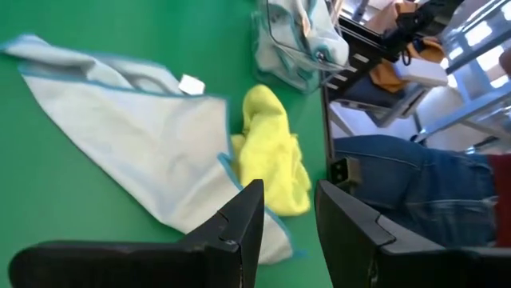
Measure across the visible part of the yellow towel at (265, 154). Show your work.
Real size ~ 18.6 cm
Edge pixels: (247, 93), (283, 215)
Apparent size = sqrt((283 - 247)**2 + (215 - 93)**2) = 127 px
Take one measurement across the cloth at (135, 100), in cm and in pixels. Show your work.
Real size ~ 15.8 cm
Edge pixels: (87, 154), (165, 68)
Apparent size = sqrt((165 - 87)**2 + (154 - 68)**2) = 116 px
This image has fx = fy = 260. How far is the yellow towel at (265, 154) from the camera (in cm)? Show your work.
Depth = focal length * real size / apparent size = 260 * 18.6 / 127 = 38.1 cm
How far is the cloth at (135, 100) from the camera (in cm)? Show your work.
Depth = focal length * real size / apparent size = 260 * 15.8 / 116 = 35.4 cm
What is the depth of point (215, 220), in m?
0.069
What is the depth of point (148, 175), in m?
0.317
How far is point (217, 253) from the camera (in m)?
0.045
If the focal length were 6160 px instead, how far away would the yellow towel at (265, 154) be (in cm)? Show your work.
Depth = focal length * real size / apparent size = 6160 * 18.6 / 127 = 902.2 cm
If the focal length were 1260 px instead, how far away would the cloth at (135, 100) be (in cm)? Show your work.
Depth = focal length * real size / apparent size = 1260 * 15.8 / 116 = 171.6 cm
